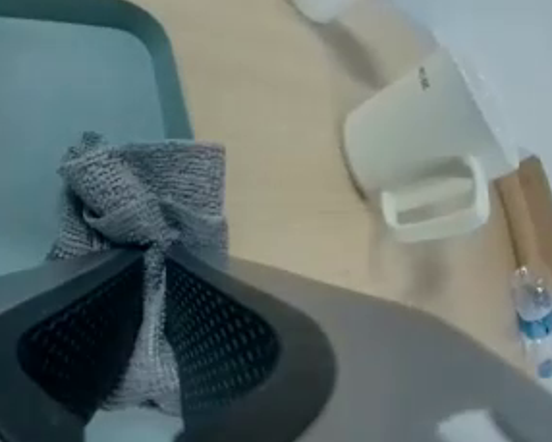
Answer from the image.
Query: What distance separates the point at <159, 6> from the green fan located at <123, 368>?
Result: No green fan in view, so I can't say.
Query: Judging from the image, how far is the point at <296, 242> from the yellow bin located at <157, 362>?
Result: I can't answer that: there isn't a yellow bin in the photo.
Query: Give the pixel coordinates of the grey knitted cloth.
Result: <143, 180>
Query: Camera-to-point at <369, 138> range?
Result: Somewhere near 8 in.
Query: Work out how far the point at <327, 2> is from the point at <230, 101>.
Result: About 7 in apart.
